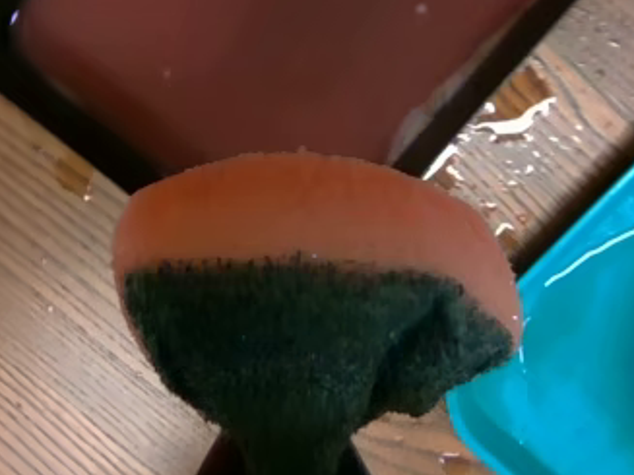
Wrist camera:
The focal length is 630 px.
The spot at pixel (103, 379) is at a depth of 12.4 inches.
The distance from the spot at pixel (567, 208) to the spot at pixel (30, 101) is 9.5 inches.
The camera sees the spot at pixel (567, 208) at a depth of 11.4 inches.
